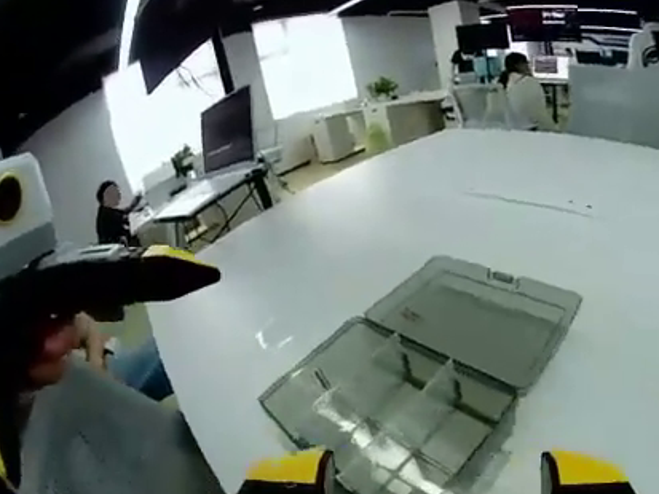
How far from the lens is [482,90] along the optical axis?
79.81 inches

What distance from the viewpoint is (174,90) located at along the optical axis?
3808 mm

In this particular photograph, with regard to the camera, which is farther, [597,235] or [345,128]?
[345,128]

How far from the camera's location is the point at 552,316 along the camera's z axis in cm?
23.0

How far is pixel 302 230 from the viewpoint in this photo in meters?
0.68

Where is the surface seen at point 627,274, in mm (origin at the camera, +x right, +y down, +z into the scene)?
(329, 18, 269)

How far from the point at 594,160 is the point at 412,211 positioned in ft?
1.62

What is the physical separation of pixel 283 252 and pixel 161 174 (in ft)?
8.21

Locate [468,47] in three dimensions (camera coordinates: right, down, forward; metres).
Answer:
(1.468, -2.569, 3.408)

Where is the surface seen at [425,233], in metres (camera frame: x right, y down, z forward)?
(0.144, -0.022, 0.498)

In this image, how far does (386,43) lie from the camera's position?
5269mm

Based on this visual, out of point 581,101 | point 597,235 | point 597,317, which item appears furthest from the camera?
point 581,101

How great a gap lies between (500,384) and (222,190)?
812 mm

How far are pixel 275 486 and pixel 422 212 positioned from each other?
54.6 centimetres

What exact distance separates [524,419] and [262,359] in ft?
0.92

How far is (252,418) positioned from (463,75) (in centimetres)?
489.6

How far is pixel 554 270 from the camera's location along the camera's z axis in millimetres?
323

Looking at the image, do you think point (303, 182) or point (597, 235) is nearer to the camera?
point (597, 235)

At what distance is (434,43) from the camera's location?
18.332 ft

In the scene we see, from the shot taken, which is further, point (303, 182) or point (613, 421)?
point (303, 182)

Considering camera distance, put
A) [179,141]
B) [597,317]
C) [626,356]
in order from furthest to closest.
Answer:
[179,141], [597,317], [626,356]

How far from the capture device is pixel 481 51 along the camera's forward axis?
3.53m

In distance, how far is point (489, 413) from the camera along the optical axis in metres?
0.20
